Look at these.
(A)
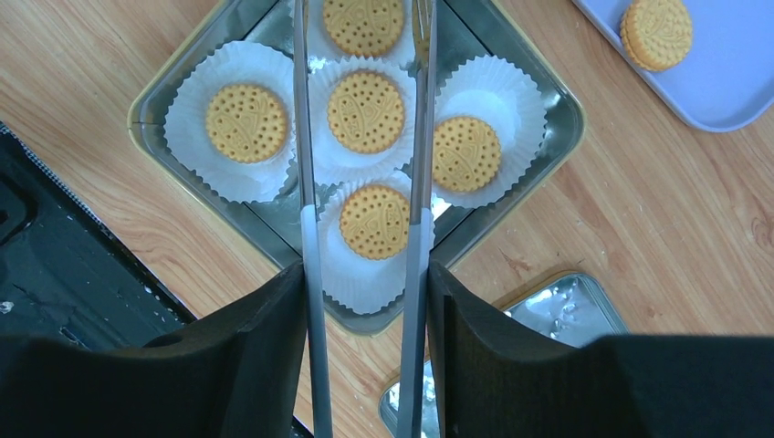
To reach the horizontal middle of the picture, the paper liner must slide right.
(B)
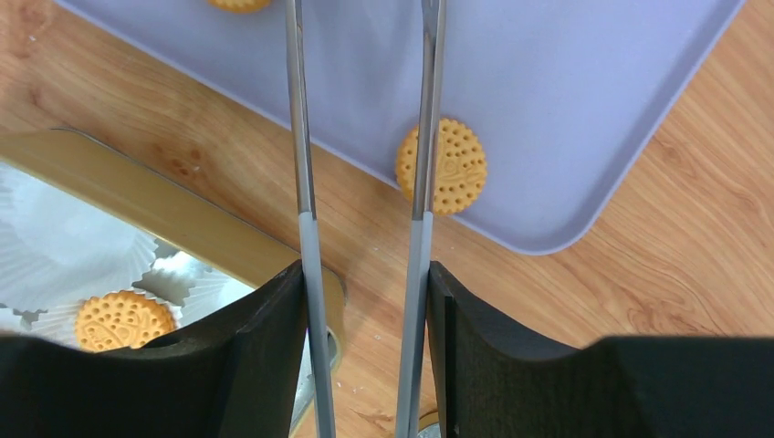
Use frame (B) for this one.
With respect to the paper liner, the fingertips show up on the right side of the frame.
